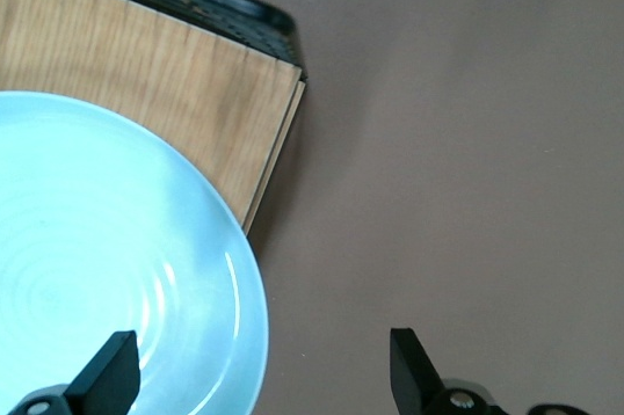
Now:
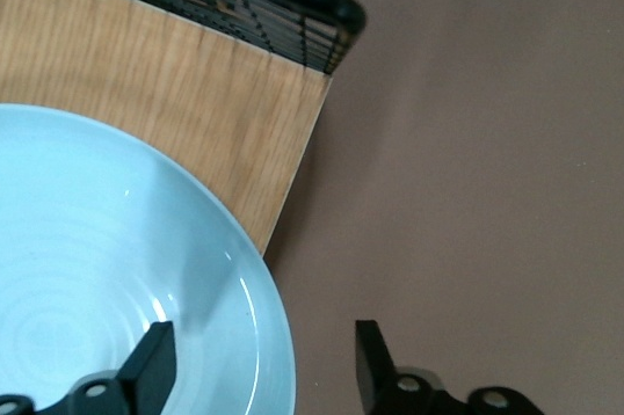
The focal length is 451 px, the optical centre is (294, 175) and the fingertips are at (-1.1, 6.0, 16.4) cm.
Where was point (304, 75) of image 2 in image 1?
[276, 67]
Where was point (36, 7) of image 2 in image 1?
[45, 8]
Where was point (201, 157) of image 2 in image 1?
[188, 137]
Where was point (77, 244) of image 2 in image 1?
[81, 213]
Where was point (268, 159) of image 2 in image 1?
[246, 140]
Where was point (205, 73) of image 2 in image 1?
[191, 65]
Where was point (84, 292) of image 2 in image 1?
[87, 256]
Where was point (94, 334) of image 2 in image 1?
[99, 292]
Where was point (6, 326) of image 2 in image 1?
[20, 285]
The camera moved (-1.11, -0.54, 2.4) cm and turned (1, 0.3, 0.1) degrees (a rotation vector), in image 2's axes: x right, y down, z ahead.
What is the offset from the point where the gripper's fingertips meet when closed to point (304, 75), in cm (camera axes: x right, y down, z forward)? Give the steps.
Same point in image 1: (276, 67)
Lens distortion: small
With the camera's turn undone = (276, 67) rotated by (-1, -0.3, -0.1) degrees = (274, 75)
Shift in x = 274 - 304 = -30 px
Pixels from centre = 274 - 294 = -20 px
Depth = (focal length * move right - pixels from centre * move ahead) / shift = (451 * (-1.11) - (-20) * 2.4) / (-30) = (-500.61 - (-48)) / (-30) = -452.61 / (-30) = 15.1 cm
Right of the camera = (x - centre x) * depth / focal length = (304 - 294) * 15.1 / 451 = 0.3 cm
Down from the camera = (y - centre y) * depth / focal length = (75 - 175) * 15.1 / 451 = -3.3 cm
From the fingertips = (right, down, depth) - fingertips = (0.3, -3.3, 15.1) - (-1.1, 6.0, 16.4) = (1.4, -9.3, -1.3) cm
Would the fingertips close on that exact spot? no
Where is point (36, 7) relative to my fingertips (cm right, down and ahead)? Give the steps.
Same point in image 1: (45, 8)
Lens distortion: small, but the parallax is too slight for a reliable depth
Depth ~ 14.8 cm
Right of the camera ~ -8.6 cm
Down from the camera ~ -5.6 cm
From the fingertips = (right, down, depth) - fingertips = (-8.6, -5.6, 14.8) - (-1.1, 6.0, 16.4) = (-7.5, -11.6, -1.6) cm
Would the fingertips close on that exact spot? no
